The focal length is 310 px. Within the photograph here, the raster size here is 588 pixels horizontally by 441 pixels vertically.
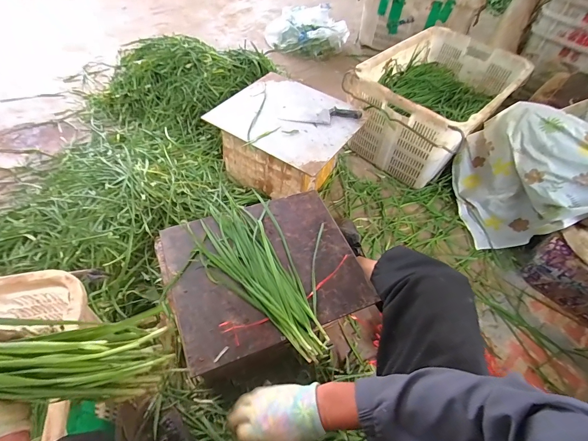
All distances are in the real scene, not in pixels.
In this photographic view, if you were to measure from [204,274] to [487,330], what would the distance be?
914mm

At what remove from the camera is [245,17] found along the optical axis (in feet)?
7.221

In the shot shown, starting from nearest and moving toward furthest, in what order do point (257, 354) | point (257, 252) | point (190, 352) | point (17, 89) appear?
point (190, 352)
point (257, 252)
point (257, 354)
point (17, 89)

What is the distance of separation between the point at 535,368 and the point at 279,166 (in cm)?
102.0

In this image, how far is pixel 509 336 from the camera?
101.6 cm

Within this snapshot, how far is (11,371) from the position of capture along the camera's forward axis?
316mm

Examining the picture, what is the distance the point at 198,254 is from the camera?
2.491ft

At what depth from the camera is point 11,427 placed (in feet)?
0.997

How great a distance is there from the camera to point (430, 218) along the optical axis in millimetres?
1242

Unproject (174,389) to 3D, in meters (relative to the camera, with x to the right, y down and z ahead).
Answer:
(-0.318, 0.452, 0.836)

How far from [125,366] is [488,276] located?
1.174m

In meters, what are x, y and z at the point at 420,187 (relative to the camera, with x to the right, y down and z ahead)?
(0.520, -0.138, 1.294)

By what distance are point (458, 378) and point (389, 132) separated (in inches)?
35.69

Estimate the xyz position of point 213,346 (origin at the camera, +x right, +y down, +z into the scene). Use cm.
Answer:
(-16.7, 26.2, 65.0)

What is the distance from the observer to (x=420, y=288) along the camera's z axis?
57.4 cm

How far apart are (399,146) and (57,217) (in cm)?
120.5

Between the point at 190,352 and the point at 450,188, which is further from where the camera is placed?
the point at 450,188

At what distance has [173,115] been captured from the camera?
1.392 m

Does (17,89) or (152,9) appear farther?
(152,9)

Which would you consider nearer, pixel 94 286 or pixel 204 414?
pixel 204 414

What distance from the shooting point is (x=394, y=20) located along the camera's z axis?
1698mm

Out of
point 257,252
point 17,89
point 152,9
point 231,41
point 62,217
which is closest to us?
point 257,252

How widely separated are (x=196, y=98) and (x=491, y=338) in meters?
1.425
